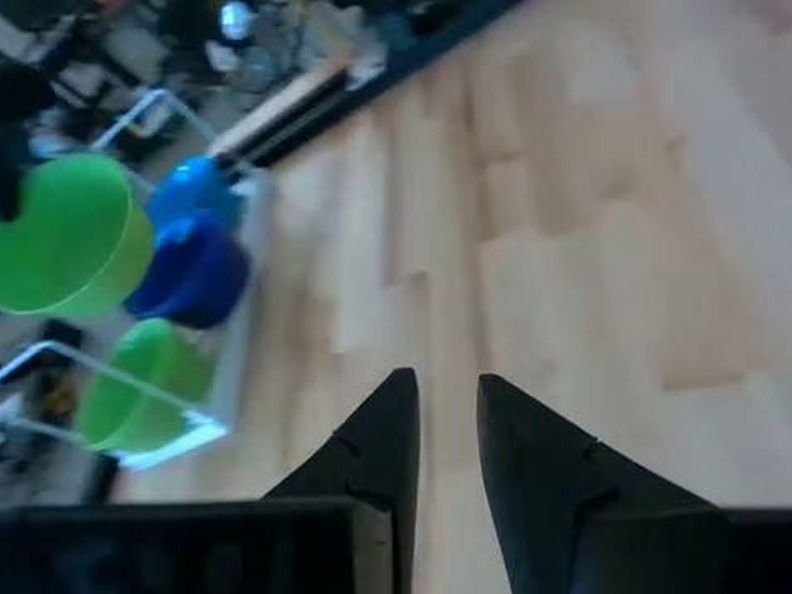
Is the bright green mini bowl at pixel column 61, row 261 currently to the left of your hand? Yes
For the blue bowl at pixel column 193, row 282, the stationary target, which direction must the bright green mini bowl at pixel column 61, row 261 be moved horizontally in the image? right
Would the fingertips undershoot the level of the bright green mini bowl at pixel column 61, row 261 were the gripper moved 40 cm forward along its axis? No
